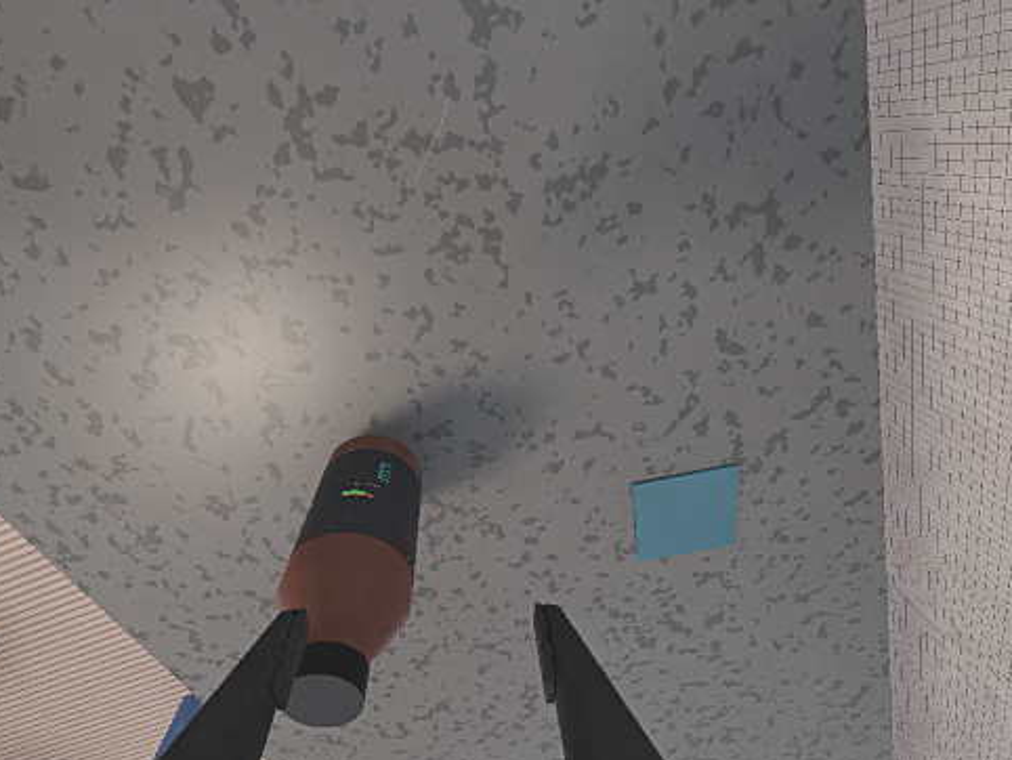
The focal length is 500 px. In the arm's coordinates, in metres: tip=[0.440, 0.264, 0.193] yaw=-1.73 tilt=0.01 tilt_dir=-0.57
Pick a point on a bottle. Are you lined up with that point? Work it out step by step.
Bottle: at (351, 574)
Going straight down, the gripper lands at: (437, 375)
Offset right in the picture ≈ -0.032 m
Offset up in the picture ≈ -0.041 m
Picture right, in the arm's axes = (cos(yaw), sin(yaw)) = (cos(-1.73), sin(-1.73)) = (-0.159, -0.987)
Picture up, in the arm's axes = (-sin(yaw), cos(yaw)) = (0.987, -0.159)
Move = offset right × picture right + offset up × picture up = -0.032 × (-0.159, -0.987) + (-0.041) × (0.987, -0.159) = (-0.035, 0.038) m
Goal = tip + move = (0.440, 0.264) + (-0.035, 0.038) = (0.405, 0.302) m
Distance to move = √((-0.035)² + 0.038²) = 0.052 m
Lined up (within 0.02 m)? 0.052 ≥ 0.02, so no
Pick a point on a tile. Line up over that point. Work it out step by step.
Tile: at (685, 511)
Going straight down, the gripper lands at: (437, 375)
Offset right in the picture ≈ 0.153 m
Offset up in the picture ≈ -0.092 m
Picture right, in the arm's axes = (cos(yaw), sin(yaw)) = (cos(-1.73), sin(-1.73)) = (-0.159, -0.987)
Picture up, in the arm's axes = (-sin(yaw), cos(yaw)) = (0.987, -0.159)
Move = offset right × picture right + offset up × picture up = 0.153 × (-0.159, -0.987) + (-0.092) × (0.987, -0.159) = (-0.115, -0.136) m
Goal = tip + move = (0.440, 0.264) + (-0.115, -0.136) = (0.325, 0.128) m
Distance to move = √((-0.115)² + (-0.136)²) = 0.178 m
Already lined up (within 0.02 m)? 0.178 ≥ 0.02, so no
